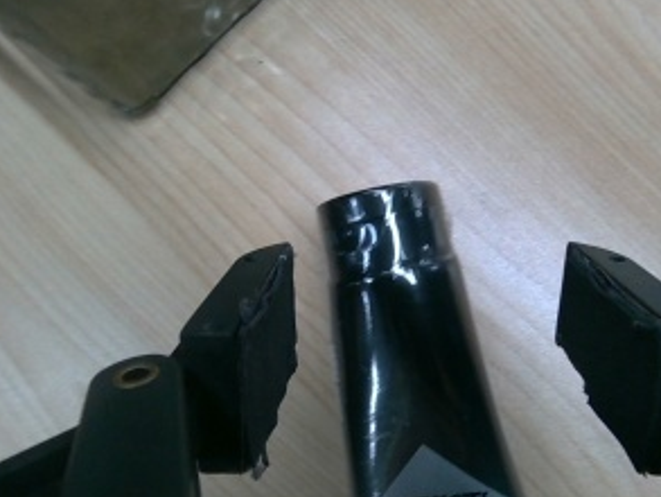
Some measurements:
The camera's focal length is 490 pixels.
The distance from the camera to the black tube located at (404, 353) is 12.6 cm.
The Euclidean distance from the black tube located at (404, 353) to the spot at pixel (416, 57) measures 11.1 cm.
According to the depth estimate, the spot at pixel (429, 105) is 17.4 cm from the camera.
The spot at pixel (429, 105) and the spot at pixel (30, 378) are 17.1 cm apart.
